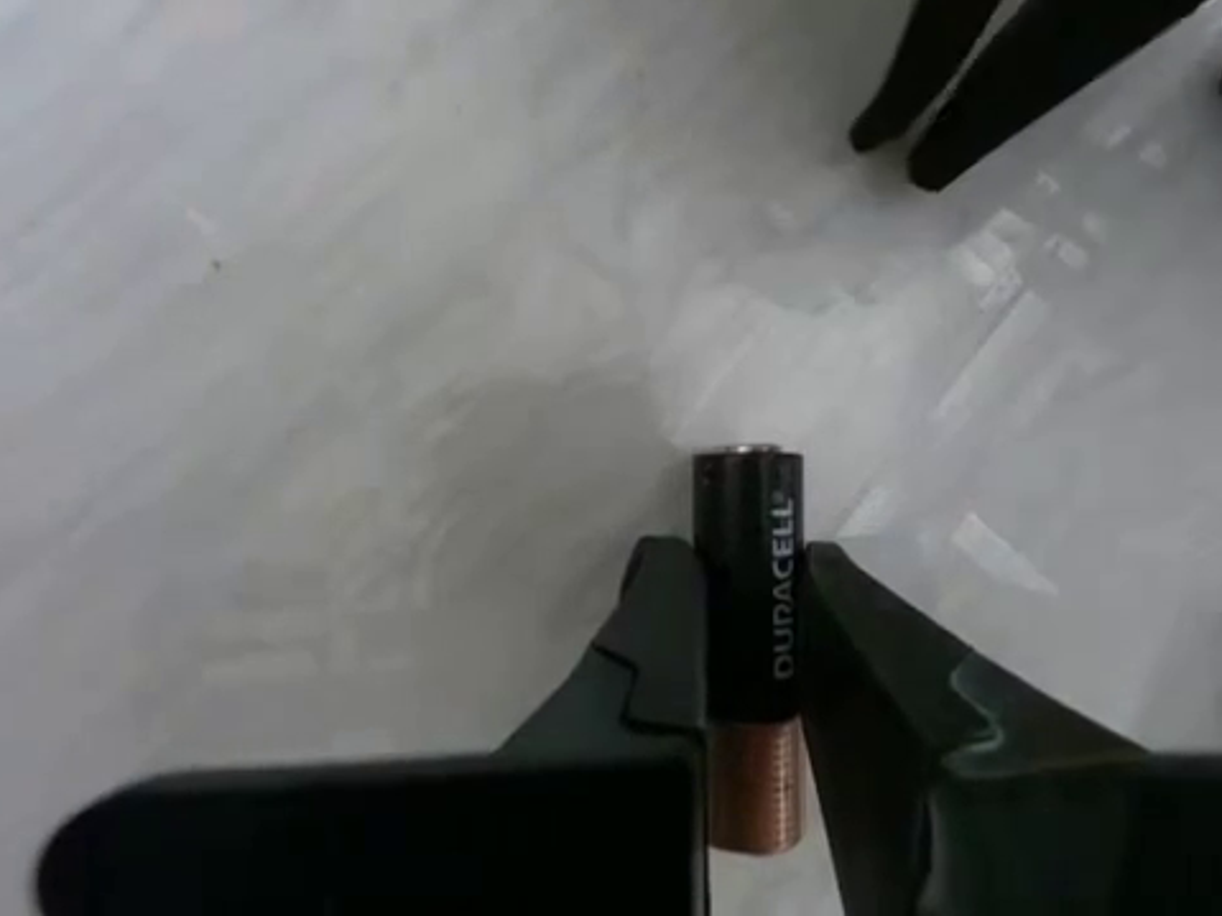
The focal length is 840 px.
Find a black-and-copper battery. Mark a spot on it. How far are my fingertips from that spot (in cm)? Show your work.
Where the fingertips would meet: pixel (771, 600), depth ≈ 10.9 cm
Black-and-copper battery: pixel (746, 478), depth ≈ 9.8 cm
Forward = object depth - fingertip depth = 9.8 - 10.9 = -1.1 cm
Right of the fingertips ≈ -0.4 cm
Down from the fingertips ≈ -1.6 cm
Total distance = √(forward² + right² + down²) = √((-1.1)² + (-0.4)² + (-1.6)²) = 2.0 cm
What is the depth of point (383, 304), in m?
0.100
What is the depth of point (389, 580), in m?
0.100
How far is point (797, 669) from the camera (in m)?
0.098
